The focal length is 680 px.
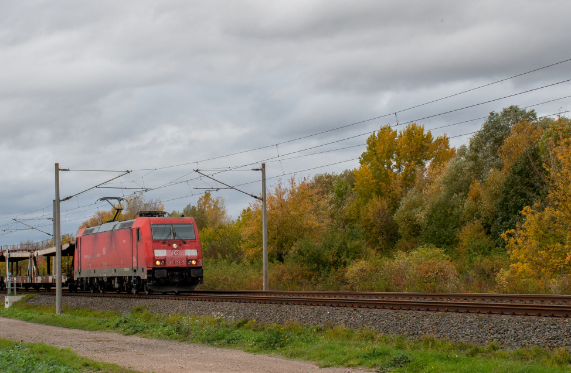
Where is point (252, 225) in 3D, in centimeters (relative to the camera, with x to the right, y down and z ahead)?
(-247, 292, 5102)

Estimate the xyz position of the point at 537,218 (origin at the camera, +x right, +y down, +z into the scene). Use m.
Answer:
(10.12, 1.32, 28.08)

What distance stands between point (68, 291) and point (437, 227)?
27.4 meters

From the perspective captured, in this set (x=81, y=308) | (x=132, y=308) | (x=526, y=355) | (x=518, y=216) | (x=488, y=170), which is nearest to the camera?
(x=526, y=355)

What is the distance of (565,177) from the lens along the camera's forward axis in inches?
1109

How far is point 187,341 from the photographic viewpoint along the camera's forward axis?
69.7 ft

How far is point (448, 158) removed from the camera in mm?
70349

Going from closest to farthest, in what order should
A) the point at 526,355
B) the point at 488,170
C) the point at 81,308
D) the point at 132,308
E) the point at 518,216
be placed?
1. the point at 526,355
2. the point at 132,308
3. the point at 81,308
4. the point at 518,216
5. the point at 488,170

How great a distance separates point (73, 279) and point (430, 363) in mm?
38397

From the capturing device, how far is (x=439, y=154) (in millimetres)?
70750

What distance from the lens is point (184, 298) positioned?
28.6 meters

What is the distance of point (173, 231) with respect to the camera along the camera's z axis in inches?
1379

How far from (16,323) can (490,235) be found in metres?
30.6

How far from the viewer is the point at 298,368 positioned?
15.5 metres

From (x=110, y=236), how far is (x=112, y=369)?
2525 cm

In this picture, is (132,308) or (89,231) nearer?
(132,308)

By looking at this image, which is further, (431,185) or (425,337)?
(431,185)

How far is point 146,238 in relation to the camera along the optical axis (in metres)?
34.5

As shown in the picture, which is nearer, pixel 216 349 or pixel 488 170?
pixel 216 349

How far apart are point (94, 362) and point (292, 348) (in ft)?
16.9

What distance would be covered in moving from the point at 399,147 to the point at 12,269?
44.1m

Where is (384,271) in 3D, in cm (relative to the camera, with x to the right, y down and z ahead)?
(491, 424, 3411)

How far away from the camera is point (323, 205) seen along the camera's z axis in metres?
60.7
